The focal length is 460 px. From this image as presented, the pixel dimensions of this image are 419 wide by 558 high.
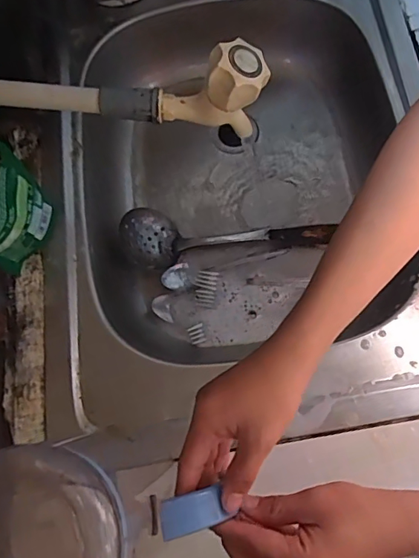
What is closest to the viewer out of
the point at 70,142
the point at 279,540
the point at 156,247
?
the point at 279,540

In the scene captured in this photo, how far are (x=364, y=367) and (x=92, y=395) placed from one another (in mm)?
273

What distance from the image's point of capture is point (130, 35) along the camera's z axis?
614 mm

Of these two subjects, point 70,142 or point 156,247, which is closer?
point 70,142

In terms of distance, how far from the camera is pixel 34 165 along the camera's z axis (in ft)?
1.84

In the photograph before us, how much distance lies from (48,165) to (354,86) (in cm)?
42.8

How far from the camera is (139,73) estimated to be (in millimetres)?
644

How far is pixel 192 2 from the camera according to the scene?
60.6cm

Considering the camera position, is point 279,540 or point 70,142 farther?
point 70,142

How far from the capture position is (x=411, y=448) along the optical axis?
424mm

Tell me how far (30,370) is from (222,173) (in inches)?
13.39

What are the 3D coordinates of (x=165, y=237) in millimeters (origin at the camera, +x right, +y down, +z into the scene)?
(-52, -57, 626)

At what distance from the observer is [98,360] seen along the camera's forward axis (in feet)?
1.63

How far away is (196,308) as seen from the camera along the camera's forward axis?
59.3 cm

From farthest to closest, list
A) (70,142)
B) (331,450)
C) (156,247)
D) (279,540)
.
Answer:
(156,247), (70,142), (331,450), (279,540)

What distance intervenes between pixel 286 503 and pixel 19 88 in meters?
0.41

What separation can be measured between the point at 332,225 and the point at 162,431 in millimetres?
327

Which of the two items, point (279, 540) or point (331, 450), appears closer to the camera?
point (279, 540)

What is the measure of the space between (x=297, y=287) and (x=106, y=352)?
244 millimetres

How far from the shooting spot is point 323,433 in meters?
0.44

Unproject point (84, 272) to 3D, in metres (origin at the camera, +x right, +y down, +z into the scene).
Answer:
(-0.130, -0.008, 0.525)

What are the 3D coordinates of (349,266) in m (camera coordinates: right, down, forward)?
(0.109, -0.010, 0.341)

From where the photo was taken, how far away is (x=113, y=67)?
627mm
